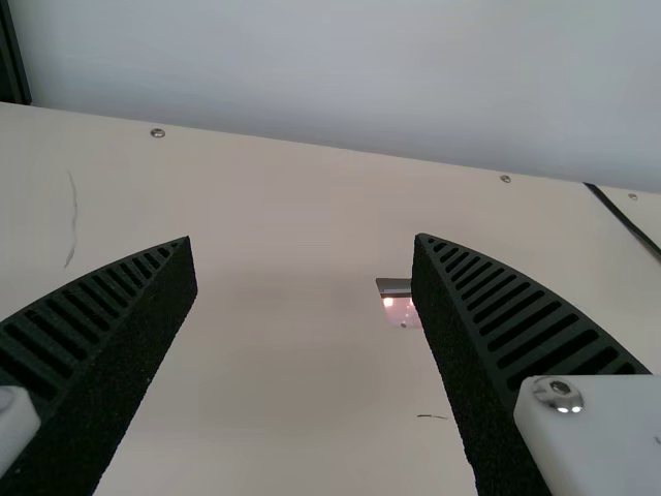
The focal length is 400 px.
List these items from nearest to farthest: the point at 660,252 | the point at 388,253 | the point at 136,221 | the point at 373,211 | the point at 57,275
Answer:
the point at 57,275 < the point at 136,221 < the point at 388,253 < the point at 373,211 < the point at 660,252

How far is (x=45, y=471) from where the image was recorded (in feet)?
0.220

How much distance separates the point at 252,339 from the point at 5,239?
0.613ft

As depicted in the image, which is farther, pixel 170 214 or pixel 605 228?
pixel 605 228

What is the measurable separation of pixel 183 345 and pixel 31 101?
33.9cm

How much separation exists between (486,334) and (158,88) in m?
0.455

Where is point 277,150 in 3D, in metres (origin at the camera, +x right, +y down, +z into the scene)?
(-0.059, -0.102, 0.450)

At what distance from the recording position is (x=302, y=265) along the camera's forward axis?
1.119ft

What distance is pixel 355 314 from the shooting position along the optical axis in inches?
12.61

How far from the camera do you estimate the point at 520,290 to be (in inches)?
3.91

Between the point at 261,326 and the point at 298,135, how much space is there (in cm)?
29.5

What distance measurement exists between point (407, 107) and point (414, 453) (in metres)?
0.402

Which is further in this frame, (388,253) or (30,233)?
(388,253)

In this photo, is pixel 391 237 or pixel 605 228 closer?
pixel 391 237

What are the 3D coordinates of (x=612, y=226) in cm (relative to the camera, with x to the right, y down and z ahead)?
(38.4, -2.0, 54.3)

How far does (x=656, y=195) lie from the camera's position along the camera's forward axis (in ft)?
2.171

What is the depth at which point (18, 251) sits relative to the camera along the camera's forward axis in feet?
0.904

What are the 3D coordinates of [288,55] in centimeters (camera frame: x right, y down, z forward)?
(-4.6, -20.4, 44.1)

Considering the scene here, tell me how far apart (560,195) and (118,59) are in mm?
576

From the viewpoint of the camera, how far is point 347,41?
44.2cm

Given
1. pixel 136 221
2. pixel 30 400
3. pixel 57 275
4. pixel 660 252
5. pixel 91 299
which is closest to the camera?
pixel 30 400

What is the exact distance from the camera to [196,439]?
0.744 feet

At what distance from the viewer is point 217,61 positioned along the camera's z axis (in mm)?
431
